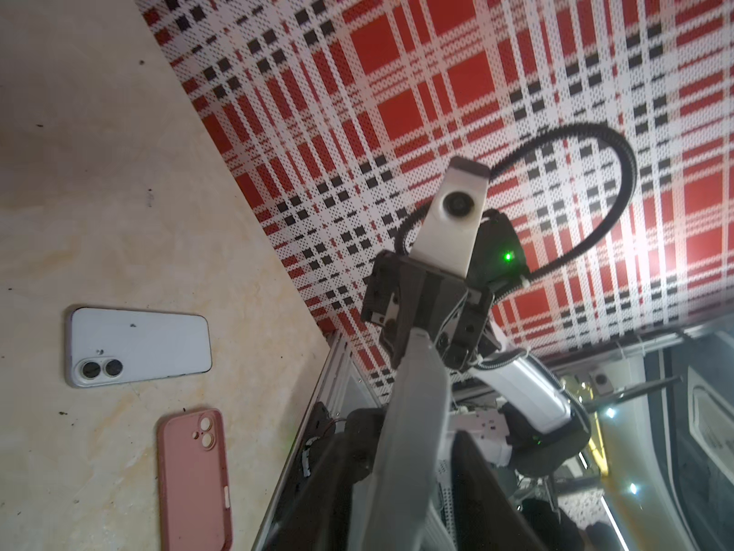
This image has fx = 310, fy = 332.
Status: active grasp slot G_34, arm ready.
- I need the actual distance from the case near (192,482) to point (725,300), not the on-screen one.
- 106.9 cm
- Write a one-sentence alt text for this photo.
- A white phone and a pink phone case lie on a pale speckled surface beside a robot arm and a red plaid cloth.
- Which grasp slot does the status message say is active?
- The active grasp slot is G_34.
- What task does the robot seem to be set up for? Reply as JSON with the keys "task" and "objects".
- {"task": "putting the phone in its case", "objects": ["white phone", "pink phone case"]}
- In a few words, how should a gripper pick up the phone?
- Gently, by its long side edges.
